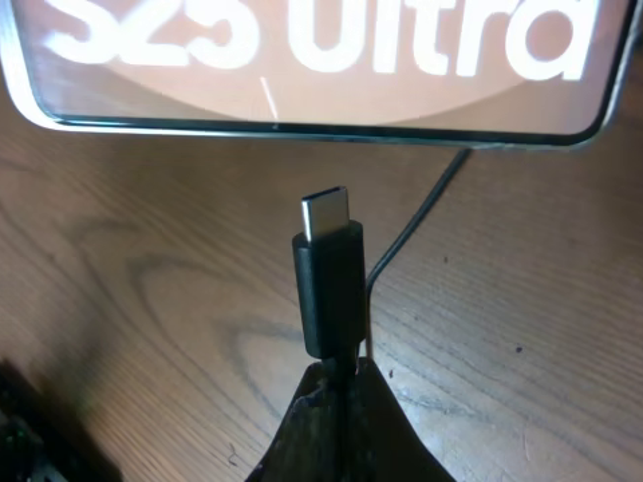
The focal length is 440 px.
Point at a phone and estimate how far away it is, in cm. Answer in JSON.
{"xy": [465, 72], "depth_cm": 5.3}
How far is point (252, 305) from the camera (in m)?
0.318
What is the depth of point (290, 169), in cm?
31.5
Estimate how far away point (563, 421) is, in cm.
22.7
